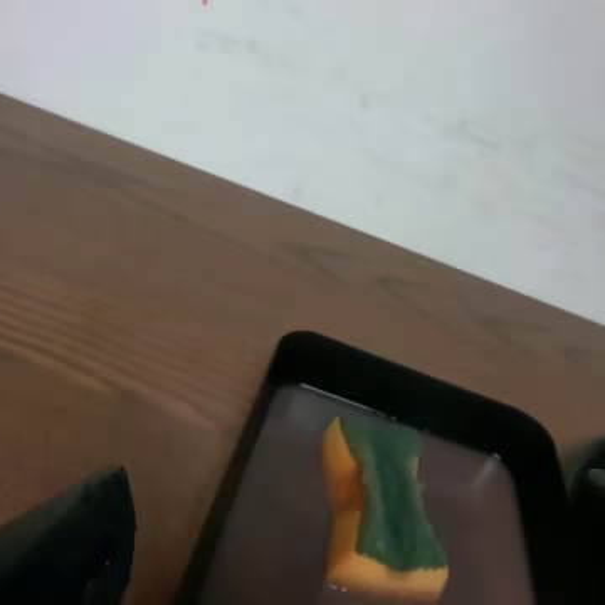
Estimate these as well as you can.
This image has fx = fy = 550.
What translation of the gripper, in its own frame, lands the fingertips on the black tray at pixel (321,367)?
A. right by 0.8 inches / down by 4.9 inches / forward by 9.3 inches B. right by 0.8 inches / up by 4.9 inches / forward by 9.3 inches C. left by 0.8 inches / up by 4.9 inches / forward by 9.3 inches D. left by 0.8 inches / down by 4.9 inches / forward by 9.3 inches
D. left by 0.8 inches / down by 4.9 inches / forward by 9.3 inches
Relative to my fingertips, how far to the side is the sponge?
Right by 0.6 inches
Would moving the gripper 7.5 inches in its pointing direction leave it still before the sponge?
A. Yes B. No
B. No
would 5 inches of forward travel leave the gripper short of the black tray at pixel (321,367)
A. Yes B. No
A. Yes
